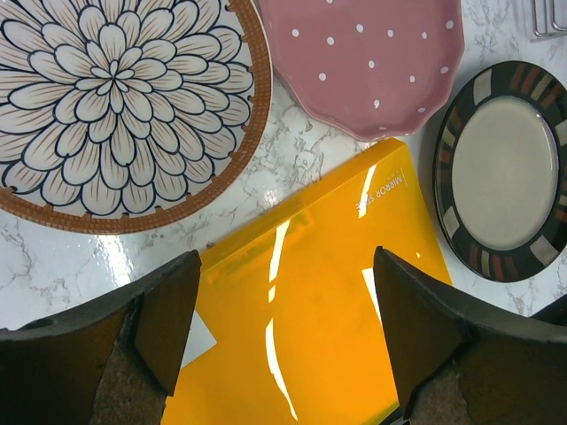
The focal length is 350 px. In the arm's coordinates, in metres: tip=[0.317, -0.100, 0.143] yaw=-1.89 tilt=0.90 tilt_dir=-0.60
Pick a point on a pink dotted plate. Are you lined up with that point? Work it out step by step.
Pink dotted plate: at (368, 65)
Where the gripper would land if lowered straight down: (230, 233)
Error right in the image ≈ 0.120 m
Error up in the image ≈ 0.142 m
Image right, in the arm's axes = (cos(yaw), sin(yaw)) = (cos(-1.89), sin(-1.89)) = (-0.314, -0.949)
Image up, in the arm's axes = (-sin(yaw), cos(yaw)) = (0.949, -0.314)
Move = error right × image right + error up × image up = 0.120 × (-0.314, -0.949) + 0.142 × (0.949, -0.314) = (0.097, -0.158) m
Target = tip + move = (0.317, -0.100) + (0.097, -0.158) = (0.414, -0.258) m
Length of the move = √(0.097² + (-0.158)²) = 0.185 m
Lined up (within 0.02 m)? 0.185 ≥ 0.02, so no
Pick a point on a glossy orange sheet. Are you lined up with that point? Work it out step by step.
Glossy orange sheet: at (286, 305)
Where the gripper would land if lowered straight down: (230, 233)
Error right in the image ≈ 0.047 m
Error up in the image ≈ -0.063 m
Image right, in the arm's axes = (cos(yaw), sin(yaw)) = (cos(-1.89), sin(-1.89)) = (-0.314, -0.949)
Image up, in the arm's axes = (-sin(yaw), cos(yaw)) = (0.949, -0.314)
Move = error right × image right + error up × image up = 0.047 × (-0.314, -0.949) + (-0.063) × (0.949, -0.314) = (-0.075, -0.025) m
Target = tip + move = (0.317, -0.100) + (-0.075, -0.025) = (0.242, -0.125) m
Length of the move = √((-0.075)² + (-0.025)²) = 0.079 m
Lined up (within 0.02 m)? 0.079 ≥ 0.02, so no
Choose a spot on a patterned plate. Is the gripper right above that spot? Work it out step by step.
Patterned plate: at (500, 155)
Where the gripper would land if lowered straight down: (230, 233)
Error right in the image ≈ 0.293 m
Error up in the image ≈ 0.074 m
Image right, in the arm's axes = (cos(yaw), sin(yaw)) = (cos(-1.89), sin(-1.89)) = (-0.314, -0.949)
Image up, in the arm's axes = (-sin(yaw), cos(yaw)) = (0.949, -0.314)
Move = error right × image right + error up × image up = 0.293 × (-0.314, -0.949) + 0.074 × (0.949, -0.314) = (-0.022, -0.301) m
Target = tip + move = (0.317, -0.100) + (-0.022, -0.301) = (0.295, -0.401) m
Length of the move = √((-0.022)² + (-0.301)²) = 0.302 m
Lined up (within 0.02 m)? 0.302 ≥ 0.02, so no
